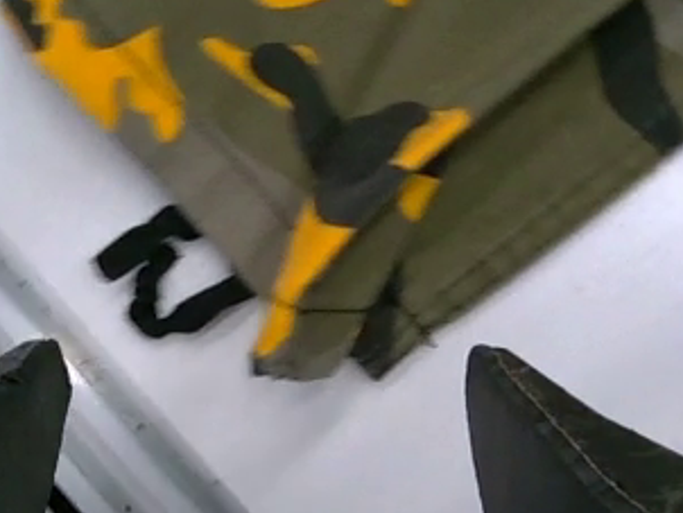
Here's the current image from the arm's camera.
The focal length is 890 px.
depth of point [591, 35] (cm): 24.8
point [109, 477] z distance from camera (cm): 28.4
point [595, 82] range from camera (cm): 24.9
distance point [591, 35] to point [552, 464] (cm): 17.3
